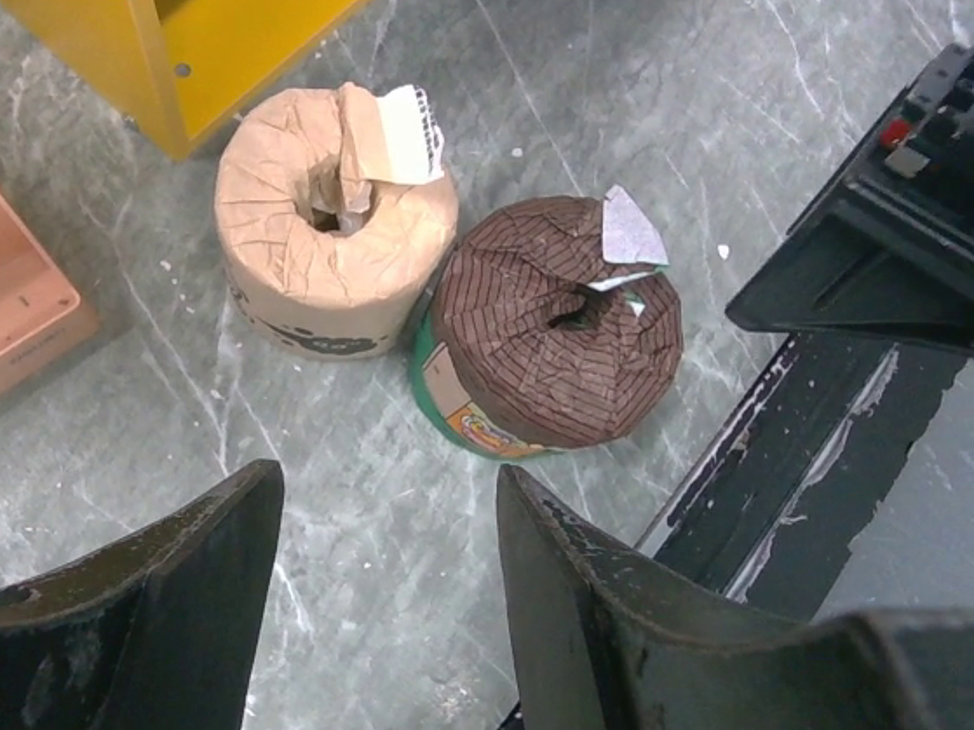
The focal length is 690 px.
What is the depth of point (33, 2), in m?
0.37
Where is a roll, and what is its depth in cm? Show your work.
Pixel: (337, 204)
Edges: (337, 91), (337, 358)
Span in pixels = 358 - 91 = 267 px
Physical span ~ 13.5 cm
Depth = focal length * physical span / span in pixels = 690 * 13.5 / 267 = 34.9 cm
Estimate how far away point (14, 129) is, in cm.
40.0
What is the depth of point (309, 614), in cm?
38.0
